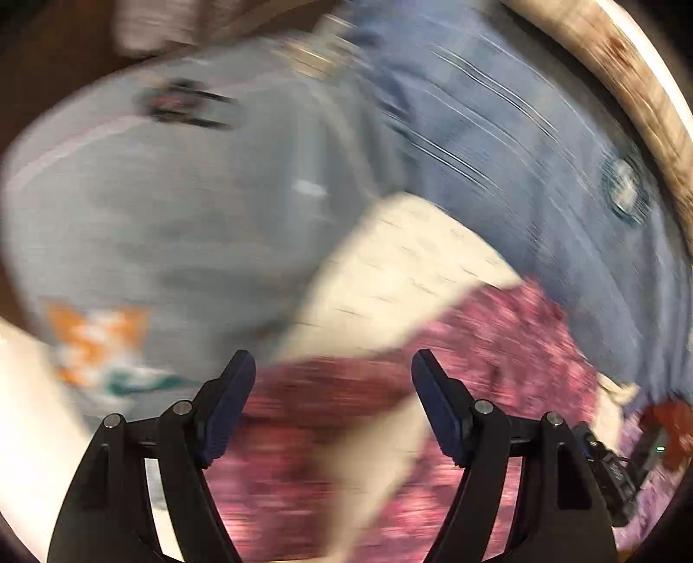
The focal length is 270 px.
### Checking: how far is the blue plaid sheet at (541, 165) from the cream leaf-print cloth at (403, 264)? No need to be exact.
31 cm

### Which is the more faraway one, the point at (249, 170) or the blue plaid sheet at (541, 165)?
The blue plaid sheet at (541, 165)

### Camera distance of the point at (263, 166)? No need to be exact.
22 cm

